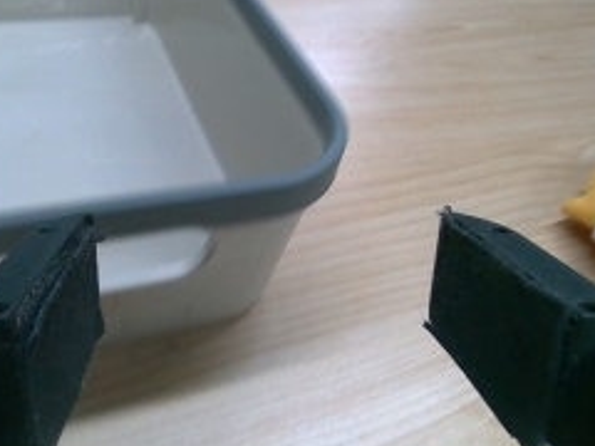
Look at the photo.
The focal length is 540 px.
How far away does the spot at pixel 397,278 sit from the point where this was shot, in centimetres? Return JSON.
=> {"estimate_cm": 26.9}
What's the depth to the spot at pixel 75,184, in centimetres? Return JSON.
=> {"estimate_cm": 25.4}
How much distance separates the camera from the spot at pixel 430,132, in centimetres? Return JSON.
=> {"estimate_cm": 35.8}
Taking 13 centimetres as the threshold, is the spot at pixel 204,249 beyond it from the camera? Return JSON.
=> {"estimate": true}
